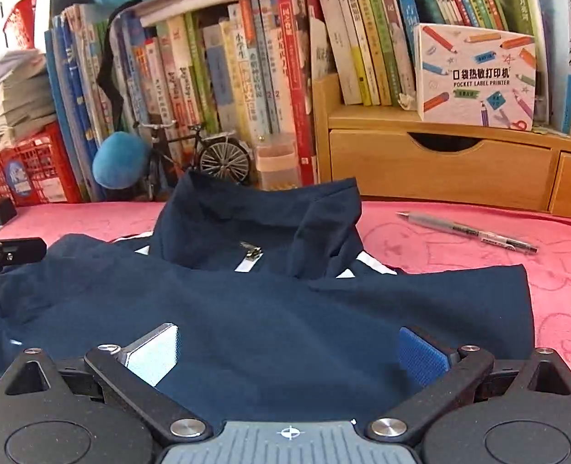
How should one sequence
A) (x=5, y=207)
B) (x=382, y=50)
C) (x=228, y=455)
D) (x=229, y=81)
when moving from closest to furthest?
(x=228, y=455)
(x=382, y=50)
(x=229, y=81)
(x=5, y=207)

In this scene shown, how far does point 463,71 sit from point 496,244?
0.157m

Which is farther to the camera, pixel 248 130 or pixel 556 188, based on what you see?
pixel 248 130

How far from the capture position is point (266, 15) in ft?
1.026

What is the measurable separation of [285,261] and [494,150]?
22.3 cm

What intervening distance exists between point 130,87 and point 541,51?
0.482m

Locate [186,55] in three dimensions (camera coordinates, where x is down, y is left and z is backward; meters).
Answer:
(-0.210, 0.117, -0.357)

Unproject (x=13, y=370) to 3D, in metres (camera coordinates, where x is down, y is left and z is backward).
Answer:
(0.035, 0.071, -0.062)

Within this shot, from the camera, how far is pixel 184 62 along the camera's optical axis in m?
0.362

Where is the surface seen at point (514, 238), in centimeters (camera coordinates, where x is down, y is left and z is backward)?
(0.4, -20.3, -25.4)

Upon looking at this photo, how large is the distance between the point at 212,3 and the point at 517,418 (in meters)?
0.404

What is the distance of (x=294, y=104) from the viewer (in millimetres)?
327

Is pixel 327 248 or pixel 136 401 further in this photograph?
pixel 327 248

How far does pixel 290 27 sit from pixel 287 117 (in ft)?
0.346

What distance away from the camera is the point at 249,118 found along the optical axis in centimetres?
38.9

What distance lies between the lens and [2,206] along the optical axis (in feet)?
1.510

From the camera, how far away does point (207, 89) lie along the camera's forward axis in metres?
0.385

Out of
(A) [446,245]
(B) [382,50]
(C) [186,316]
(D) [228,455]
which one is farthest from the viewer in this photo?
(B) [382,50]

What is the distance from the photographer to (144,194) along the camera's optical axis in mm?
432

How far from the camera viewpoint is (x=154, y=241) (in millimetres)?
282

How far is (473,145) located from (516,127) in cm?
4.9

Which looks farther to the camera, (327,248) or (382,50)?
(382,50)

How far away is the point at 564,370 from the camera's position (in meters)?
0.061
